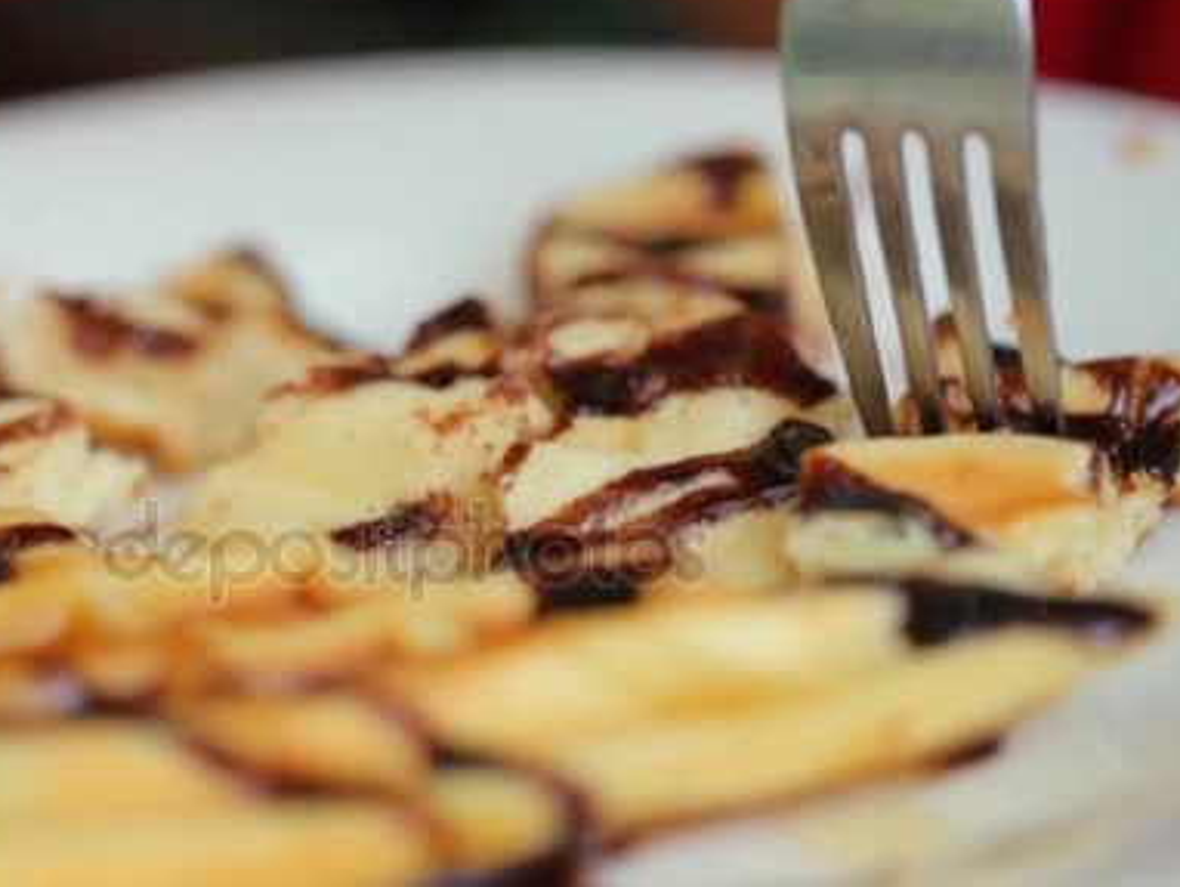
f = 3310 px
> Let's figure out how wide the fork tine at (x=838, y=267) is.
about 0.004 m
> The silver fork prong at (x=903, y=273) to the fork tine at (x=838, y=267), how far?
about 0.007 m
